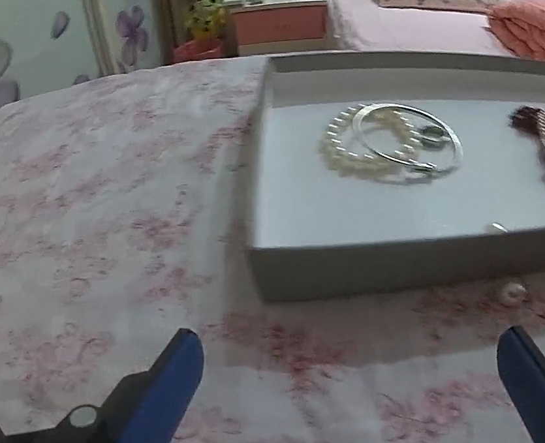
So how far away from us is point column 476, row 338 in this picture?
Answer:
Approximately 146 mm.
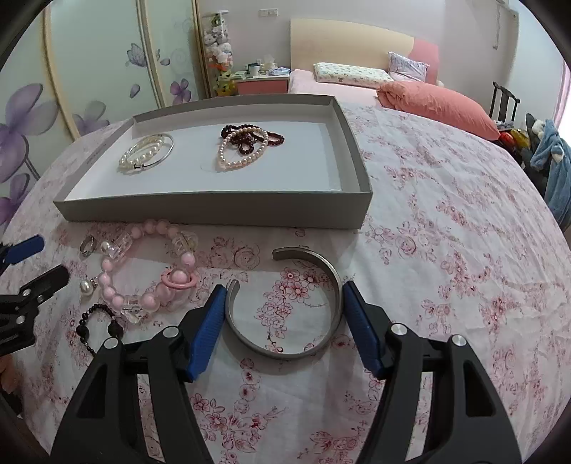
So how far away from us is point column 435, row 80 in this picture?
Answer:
Approximately 1419 mm.
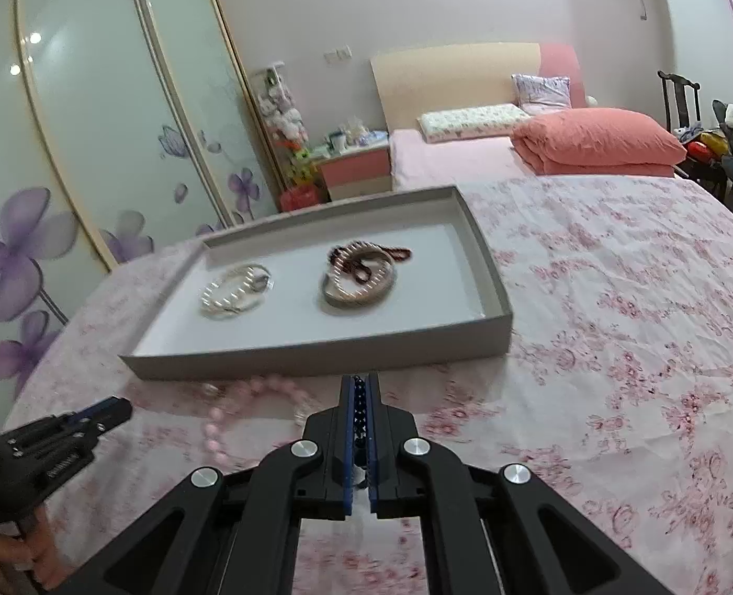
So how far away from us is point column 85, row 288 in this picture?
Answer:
Approximately 725 mm.
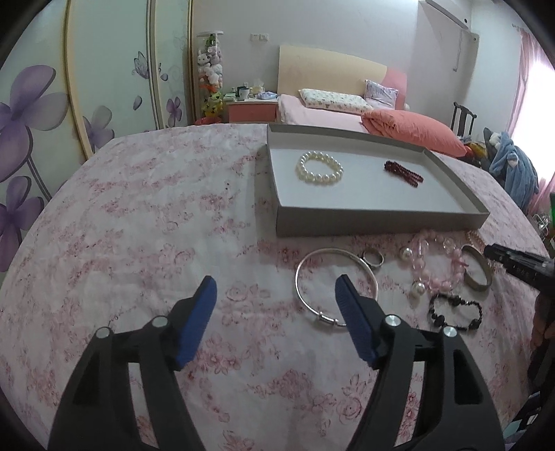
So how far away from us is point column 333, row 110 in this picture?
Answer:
Approximately 1612 mm.
